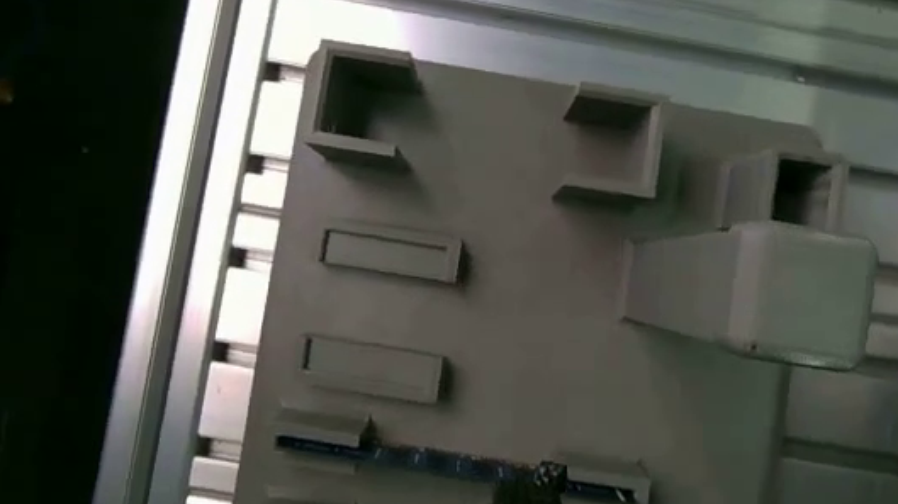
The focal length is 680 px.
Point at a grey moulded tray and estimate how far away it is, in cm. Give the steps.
Position in the image: (513, 285)
Endpoints: (269, 295), (780, 381)
Apparent size = sqrt((780 - 269)**2 + (381 - 295)**2) = 518 px
True size ~ 21.3 cm
Depth = focal length * true size / apparent size = 680 * 21.3 / 518 = 28.0 cm
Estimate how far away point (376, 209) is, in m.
0.274
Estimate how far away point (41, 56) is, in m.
1.052
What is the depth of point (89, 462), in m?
1.027
